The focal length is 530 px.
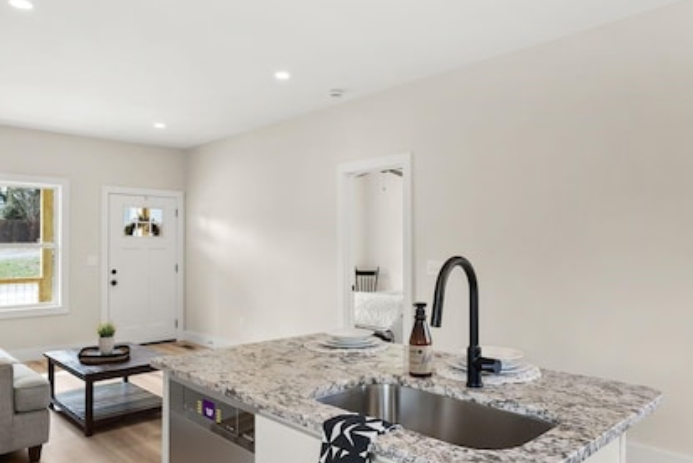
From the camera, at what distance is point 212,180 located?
673cm

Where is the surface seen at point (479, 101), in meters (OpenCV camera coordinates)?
(0.97, -0.94, 3.84)

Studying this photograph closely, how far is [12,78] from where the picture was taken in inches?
166

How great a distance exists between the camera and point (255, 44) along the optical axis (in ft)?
11.7

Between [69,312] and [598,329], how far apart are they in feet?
18.7

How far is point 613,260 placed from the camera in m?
3.10

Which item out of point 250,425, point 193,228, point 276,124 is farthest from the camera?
point 193,228

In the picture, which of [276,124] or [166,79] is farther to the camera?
[276,124]

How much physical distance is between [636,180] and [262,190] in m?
3.90

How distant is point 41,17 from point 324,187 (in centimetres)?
264

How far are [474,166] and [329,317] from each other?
2.05 m

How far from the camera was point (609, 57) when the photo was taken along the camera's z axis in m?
3.15

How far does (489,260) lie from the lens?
3.71m

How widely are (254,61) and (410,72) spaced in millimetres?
1182

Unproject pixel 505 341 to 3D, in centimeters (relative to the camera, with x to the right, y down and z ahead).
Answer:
(111, 76, 360)

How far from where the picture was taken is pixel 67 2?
295 centimetres

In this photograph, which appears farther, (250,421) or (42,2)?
(42,2)

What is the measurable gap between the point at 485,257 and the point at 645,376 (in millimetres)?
1242

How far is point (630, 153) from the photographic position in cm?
305

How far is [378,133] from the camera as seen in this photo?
460 centimetres

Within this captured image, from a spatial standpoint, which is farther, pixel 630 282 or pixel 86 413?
pixel 86 413

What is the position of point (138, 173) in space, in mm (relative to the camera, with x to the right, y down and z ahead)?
(-2648, -732, 6844)

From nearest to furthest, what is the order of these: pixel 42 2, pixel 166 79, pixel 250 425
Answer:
pixel 250 425
pixel 42 2
pixel 166 79
